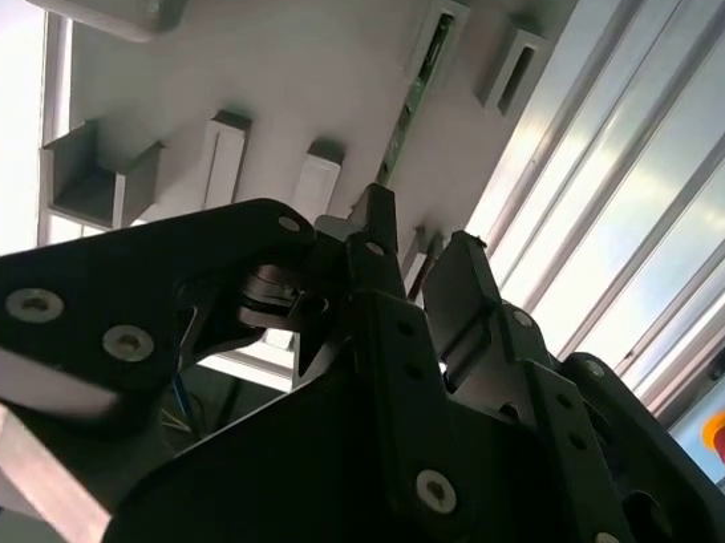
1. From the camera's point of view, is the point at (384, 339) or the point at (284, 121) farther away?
The point at (284, 121)
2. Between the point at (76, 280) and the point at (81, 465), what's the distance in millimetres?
About 26 mm
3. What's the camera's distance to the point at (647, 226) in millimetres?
About 276 mm
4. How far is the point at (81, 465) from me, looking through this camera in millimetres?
About 65 mm
